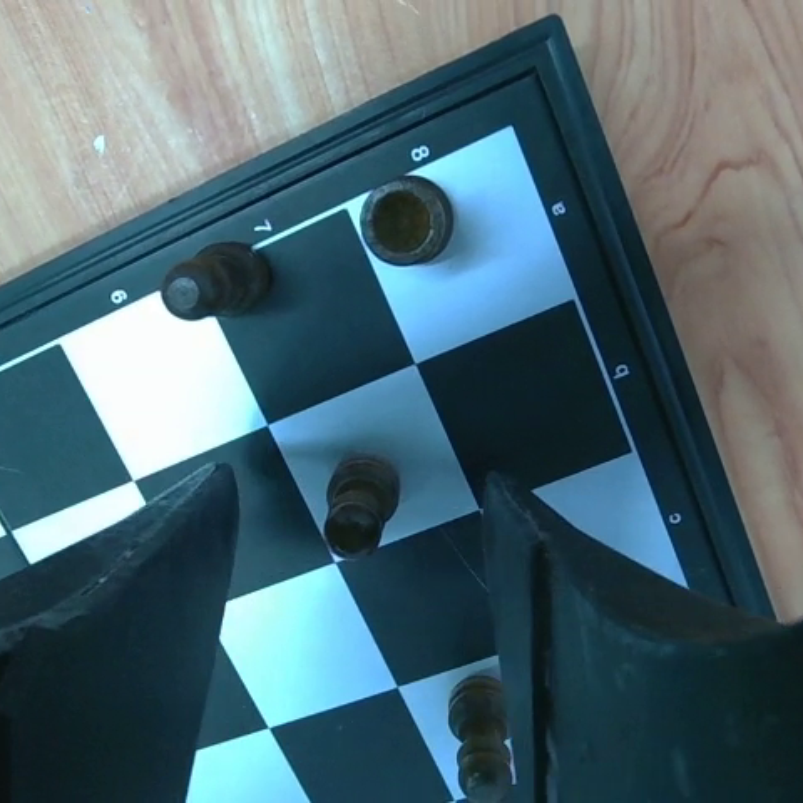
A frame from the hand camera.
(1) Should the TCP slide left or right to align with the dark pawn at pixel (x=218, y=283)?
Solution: left
